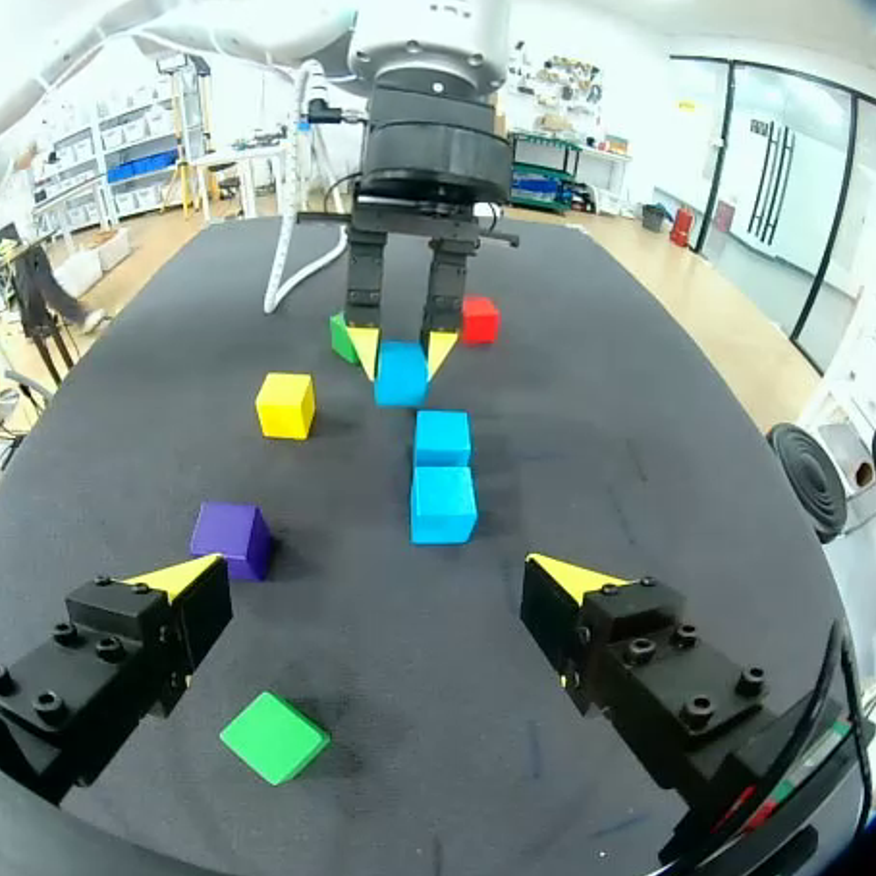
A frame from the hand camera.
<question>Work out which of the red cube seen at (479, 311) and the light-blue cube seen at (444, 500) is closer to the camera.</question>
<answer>Closer: the light-blue cube</answer>
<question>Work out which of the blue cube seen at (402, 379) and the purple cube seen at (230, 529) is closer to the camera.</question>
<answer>Closer: the purple cube</answer>
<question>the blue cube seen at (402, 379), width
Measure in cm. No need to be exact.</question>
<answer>Somewhere near 3 cm.</answer>
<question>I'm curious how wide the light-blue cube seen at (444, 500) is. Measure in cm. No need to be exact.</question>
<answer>Best guess: 3 cm.</answer>
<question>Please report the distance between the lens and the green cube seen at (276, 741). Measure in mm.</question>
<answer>The depth is 112 mm.</answer>
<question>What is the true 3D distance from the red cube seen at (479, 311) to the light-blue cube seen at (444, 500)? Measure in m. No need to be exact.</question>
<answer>Close to 0.19 m.</answer>
